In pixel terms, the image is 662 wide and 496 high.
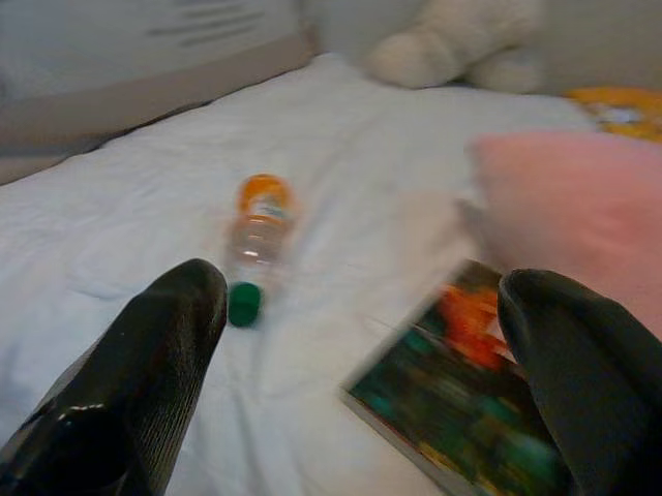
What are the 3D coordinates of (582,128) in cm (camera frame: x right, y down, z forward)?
(52.8, -24.4, 87.1)

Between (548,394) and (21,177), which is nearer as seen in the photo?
(548,394)

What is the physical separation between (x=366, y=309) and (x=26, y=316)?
277mm

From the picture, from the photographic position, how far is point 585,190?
0.320m

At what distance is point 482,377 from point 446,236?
197 millimetres

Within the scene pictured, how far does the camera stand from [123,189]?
0.498 m

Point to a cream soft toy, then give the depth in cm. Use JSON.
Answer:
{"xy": [456, 48], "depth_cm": 101.3}

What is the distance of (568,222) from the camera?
0.304 meters

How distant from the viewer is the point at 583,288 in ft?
0.273

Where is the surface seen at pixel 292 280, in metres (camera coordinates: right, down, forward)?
(-0.034, 0.032, 0.376)

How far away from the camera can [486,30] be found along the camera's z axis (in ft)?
3.245

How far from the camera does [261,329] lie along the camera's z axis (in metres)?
0.328

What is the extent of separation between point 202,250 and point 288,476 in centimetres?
22.3

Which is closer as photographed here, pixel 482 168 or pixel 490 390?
pixel 490 390

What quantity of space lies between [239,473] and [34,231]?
0.325 meters

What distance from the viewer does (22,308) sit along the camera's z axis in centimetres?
34.3

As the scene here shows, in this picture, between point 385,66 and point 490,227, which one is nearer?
point 490,227

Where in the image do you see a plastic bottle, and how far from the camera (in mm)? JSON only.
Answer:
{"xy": [256, 233], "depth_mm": 395}

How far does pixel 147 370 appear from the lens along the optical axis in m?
0.062
